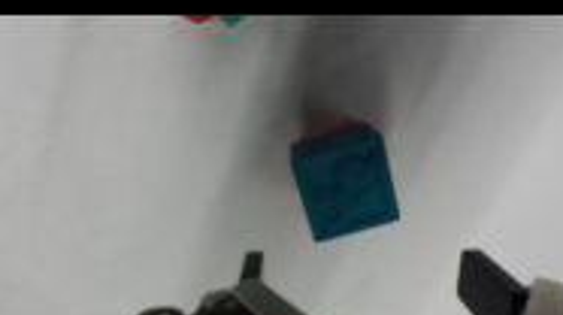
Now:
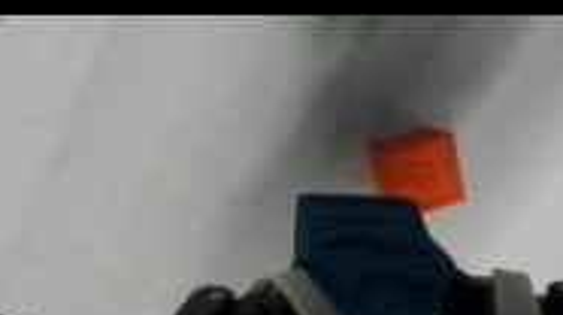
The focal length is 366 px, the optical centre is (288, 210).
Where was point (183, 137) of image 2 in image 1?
[106, 170]
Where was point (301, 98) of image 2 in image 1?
[217, 111]
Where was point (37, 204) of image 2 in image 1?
out of view
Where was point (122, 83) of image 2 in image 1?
[30, 125]
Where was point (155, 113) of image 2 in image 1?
[72, 150]
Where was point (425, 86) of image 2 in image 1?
[344, 78]
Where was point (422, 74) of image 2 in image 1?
[338, 66]
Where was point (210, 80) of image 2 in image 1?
[119, 108]
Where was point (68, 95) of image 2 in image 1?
out of view
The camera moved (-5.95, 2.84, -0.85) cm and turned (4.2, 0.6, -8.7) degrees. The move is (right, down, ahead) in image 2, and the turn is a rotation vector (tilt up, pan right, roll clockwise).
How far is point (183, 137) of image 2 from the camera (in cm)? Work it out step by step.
Match in image 1: (106, 170)
Lens distortion: small
Without the rotation = (106, 170) rotated by (-4.2, -0.6, 8.7) degrees = (109, 170)
Parallax in x = 109 − 183 = -74 px
Pixels from centre = 109 − 288 = -179 px
Depth = (focal length × move right − pixels from centre × move ahead) ÷ parallax = (366 × (-5.95) − (-179) × (-0.85)) ÷ (-74) = (-2177.7 − 152.15) ÷ (-74) = -2329.85 ÷ (-74) = 31.5 cm
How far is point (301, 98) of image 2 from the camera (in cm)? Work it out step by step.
Match in image 1: (217, 111)
Lens distortion: small
Without the rotation = (217, 111) rotated by (-4.2, -0.6, 8.7) degrees = (228, 129)
Parallax in x = 228 − 301 = -73 px
Pixels from centre = 228 − 288 = -60 px
Depth = (focal length × move right − pixels from centre × move ahead) ÷ parallax = (366 × (-5.95) − (-60) × (-0.85)) ÷ (-73) = (-2177.7 − 51) ÷ (-73) = -2228.7 ÷ (-73) = 30.5 cm
